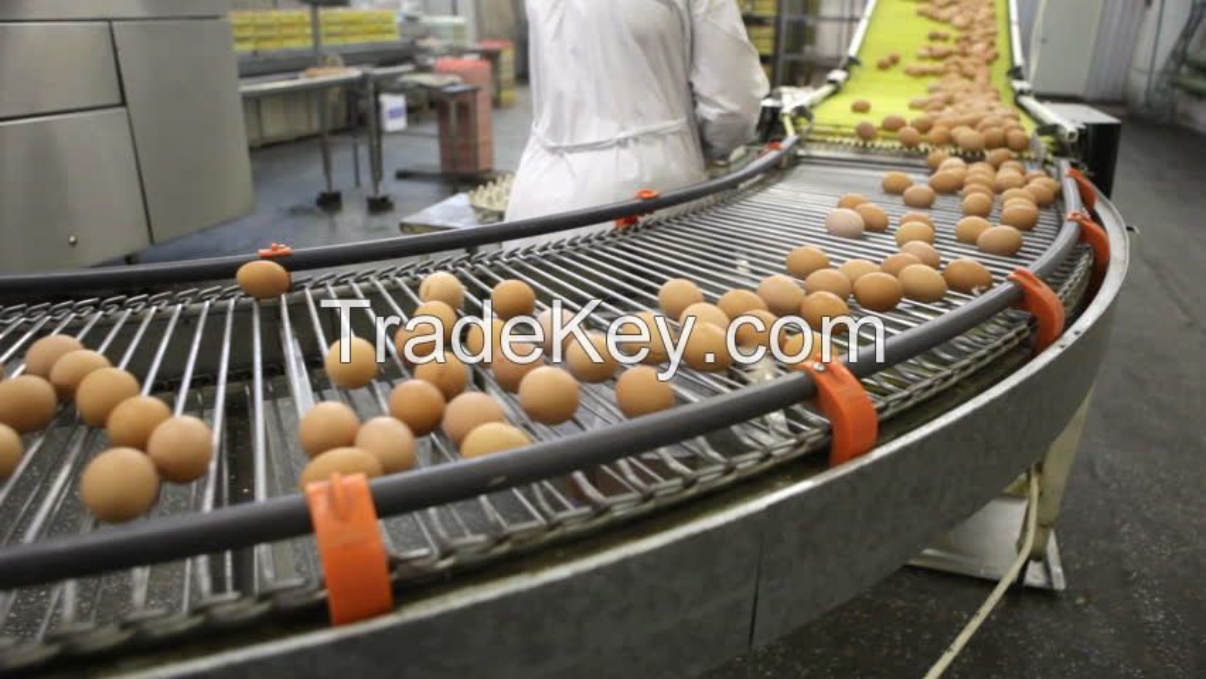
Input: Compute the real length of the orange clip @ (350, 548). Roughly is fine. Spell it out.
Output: ninety millimetres
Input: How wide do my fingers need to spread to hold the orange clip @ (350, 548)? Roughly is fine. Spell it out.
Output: thirty-eight millimetres
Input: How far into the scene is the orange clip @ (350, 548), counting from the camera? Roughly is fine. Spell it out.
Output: six hundred eighty-nine millimetres
